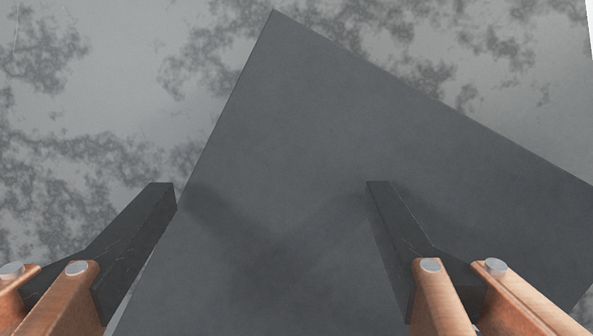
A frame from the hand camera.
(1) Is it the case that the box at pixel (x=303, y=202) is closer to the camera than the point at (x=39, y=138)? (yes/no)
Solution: yes
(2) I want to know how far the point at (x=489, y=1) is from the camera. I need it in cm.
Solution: The point at (x=489, y=1) sits about 16 centimetres away.
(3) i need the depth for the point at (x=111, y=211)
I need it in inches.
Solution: 8 inches, roughly.
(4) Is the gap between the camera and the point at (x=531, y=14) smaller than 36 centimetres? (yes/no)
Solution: yes
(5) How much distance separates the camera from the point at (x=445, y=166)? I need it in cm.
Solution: Maybe 13 centimetres.
